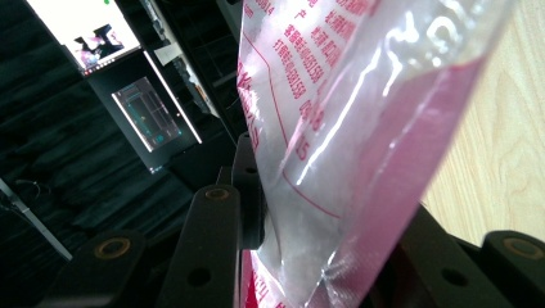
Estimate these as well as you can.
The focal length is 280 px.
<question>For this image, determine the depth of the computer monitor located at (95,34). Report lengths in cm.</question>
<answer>158.1 cm</answer>
